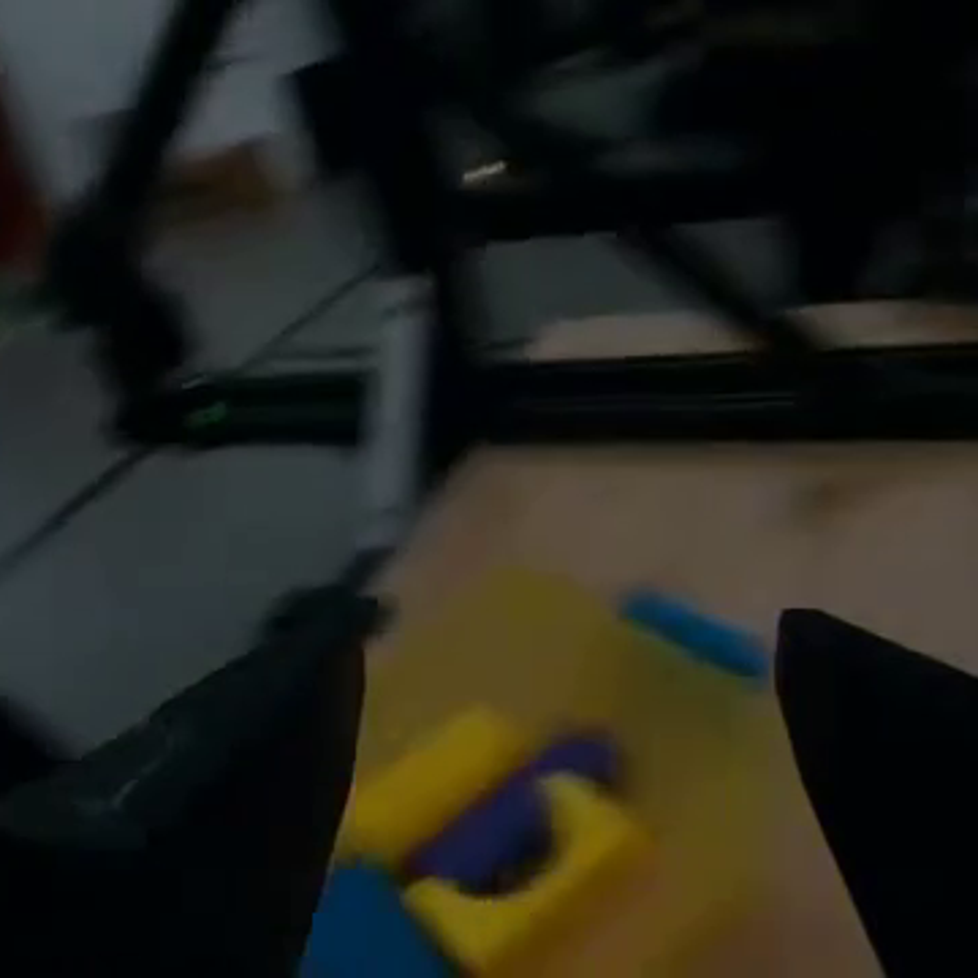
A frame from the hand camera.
pre-approach TCP alignment for the blue block at 362,914 = 5 cm to the left, 14 cm down
